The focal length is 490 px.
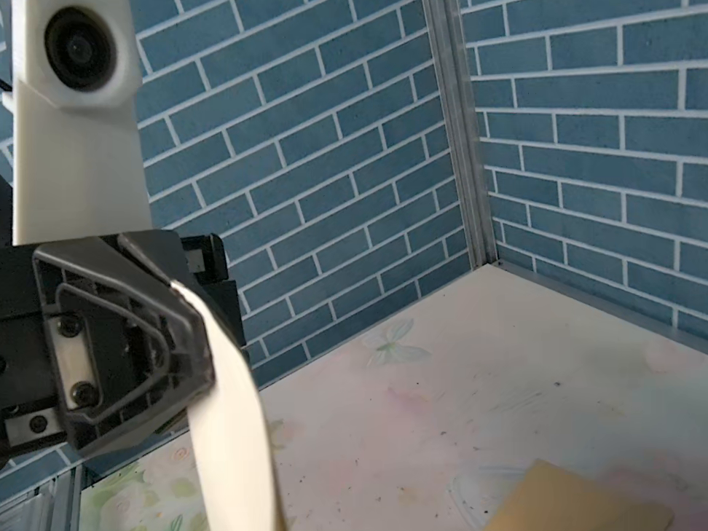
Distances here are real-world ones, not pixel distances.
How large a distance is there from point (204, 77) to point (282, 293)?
11.89 inches

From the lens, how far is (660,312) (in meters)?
0.646

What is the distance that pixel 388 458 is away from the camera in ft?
1.771

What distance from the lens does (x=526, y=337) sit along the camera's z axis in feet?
2.159

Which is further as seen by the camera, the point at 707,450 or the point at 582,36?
the point at 582,36

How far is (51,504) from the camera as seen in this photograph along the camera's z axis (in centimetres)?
61.2

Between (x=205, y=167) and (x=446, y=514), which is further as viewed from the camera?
(x=205, y=167)

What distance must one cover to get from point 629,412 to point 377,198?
1.411 feet

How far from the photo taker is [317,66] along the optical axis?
70.2 cm

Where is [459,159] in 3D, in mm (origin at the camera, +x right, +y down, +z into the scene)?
(155, -147, 824)

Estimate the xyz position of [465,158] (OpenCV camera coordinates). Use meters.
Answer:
(0.164, -0.147, 0.820)

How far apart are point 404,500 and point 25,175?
17.61 inches

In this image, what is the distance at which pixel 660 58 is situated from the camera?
1.761 ft

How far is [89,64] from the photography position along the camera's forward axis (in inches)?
6.31

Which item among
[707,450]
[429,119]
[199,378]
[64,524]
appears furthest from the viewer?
[429,119]

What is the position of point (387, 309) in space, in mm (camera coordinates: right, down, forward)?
(53, 75, 855)

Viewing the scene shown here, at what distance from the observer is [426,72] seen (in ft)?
2.555

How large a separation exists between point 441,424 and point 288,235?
338 millimetres

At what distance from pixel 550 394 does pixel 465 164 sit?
1.257 feet

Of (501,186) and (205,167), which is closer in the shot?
(205,167)

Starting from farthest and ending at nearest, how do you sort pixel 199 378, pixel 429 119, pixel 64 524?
pixel 429 119 → pixel 64 524 → pixel 199 378

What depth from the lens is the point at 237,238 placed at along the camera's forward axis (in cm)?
70.5

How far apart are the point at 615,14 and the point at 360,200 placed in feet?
1.167
